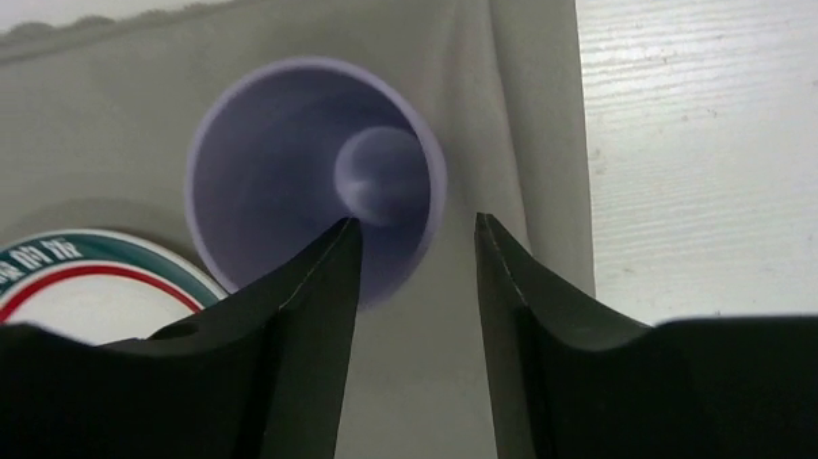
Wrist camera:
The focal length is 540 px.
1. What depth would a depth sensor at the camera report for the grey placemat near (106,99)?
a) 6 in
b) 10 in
b) 10 in
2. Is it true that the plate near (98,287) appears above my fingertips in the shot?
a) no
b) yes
a) no
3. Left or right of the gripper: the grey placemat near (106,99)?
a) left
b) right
a) left
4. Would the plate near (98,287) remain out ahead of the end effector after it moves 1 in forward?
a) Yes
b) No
a) Yes
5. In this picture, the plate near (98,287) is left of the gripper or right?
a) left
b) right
a) left
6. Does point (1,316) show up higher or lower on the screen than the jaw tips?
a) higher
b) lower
b) lower
